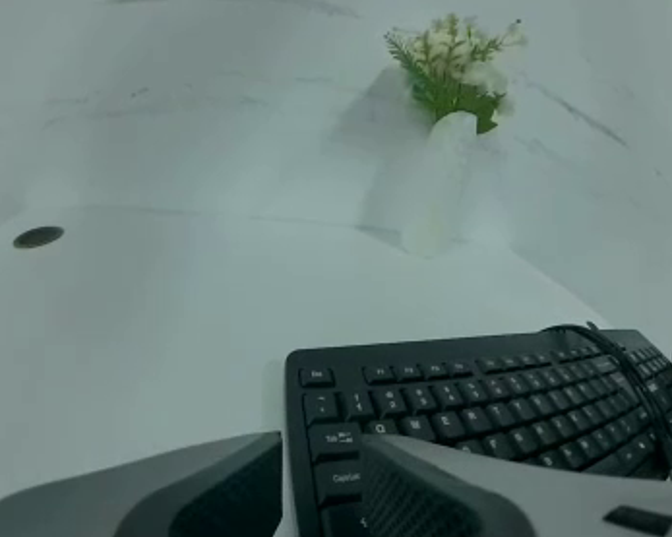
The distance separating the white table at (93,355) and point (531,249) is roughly 73 cm.
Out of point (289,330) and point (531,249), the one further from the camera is point (531,249).
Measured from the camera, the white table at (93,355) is 17 cm away.
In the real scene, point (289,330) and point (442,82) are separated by 33 cm, point to point.
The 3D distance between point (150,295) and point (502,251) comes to 58 cm.
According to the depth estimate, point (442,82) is 31 cm from the camera.
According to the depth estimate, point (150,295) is 24 cm from the camera.
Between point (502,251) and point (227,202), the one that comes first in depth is point (227,202).
